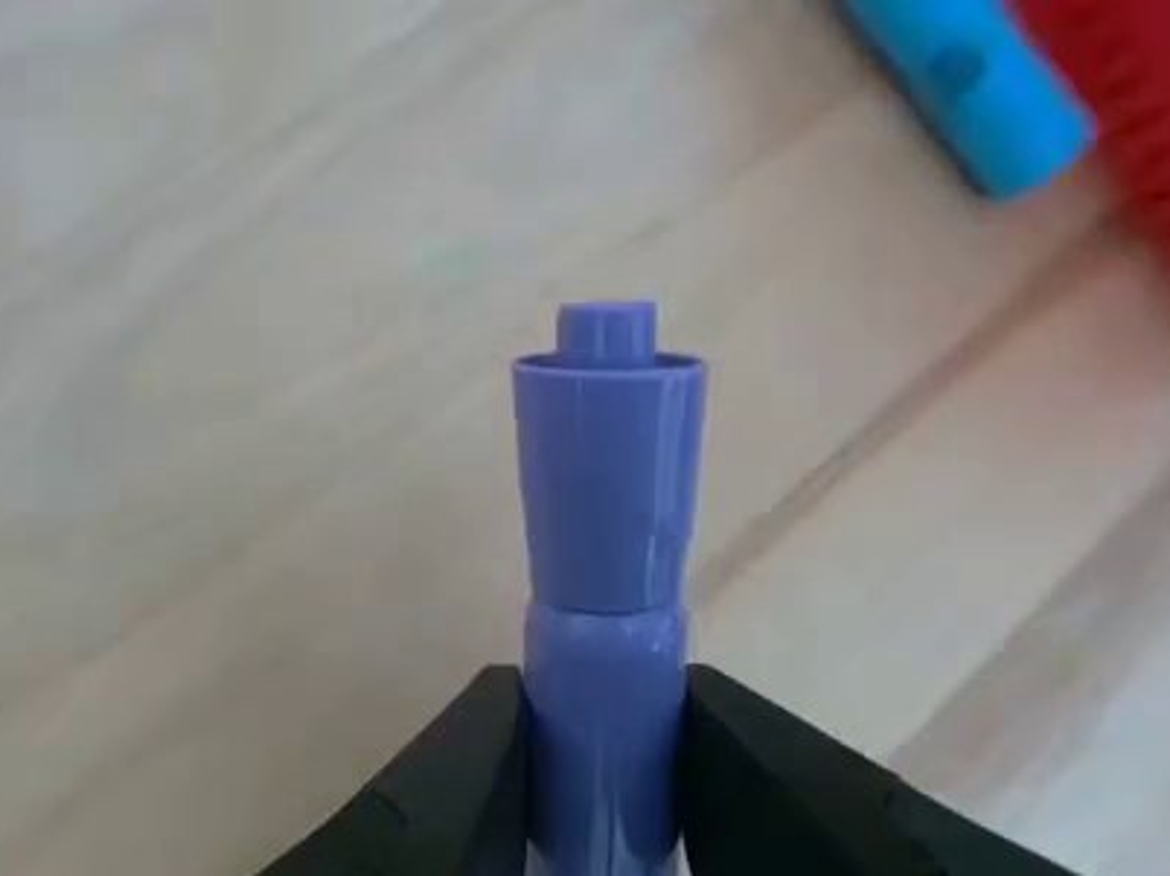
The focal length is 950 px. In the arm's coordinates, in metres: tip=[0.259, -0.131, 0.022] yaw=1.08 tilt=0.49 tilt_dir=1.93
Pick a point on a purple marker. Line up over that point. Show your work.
Purple marker: pixel (601, 630)
Spot straight below the gripper: (587, 696)
Error right in the image ≈ -0.008 m
Error up in the image ≈ 0.009 m
Image right, in the arm's axes = (cos(yaw), sin(yaw)) = (cos(1.08), sin(1.08)) = (0.471, 0.882)
Image up, in the arm's axes = (-sin(yaw), cos(yaw)) = (-0.882, 0.471)
Move = error right × image right + error up × image up = -0.008 × (0.471, 0.882) + 0.009 × (-0.882, 0.471) = (-0.012, -0.003) m
Goal = tip + move = (0.259, -0.131) + (-0.012, -0.003) = (0.247, -0.134) m
Length of the move = √((-0.012)² + (-0.003)²) = 0.012 m
Lined up to begin with (within 0.02 m)? 0.012 < 0.02, so yes
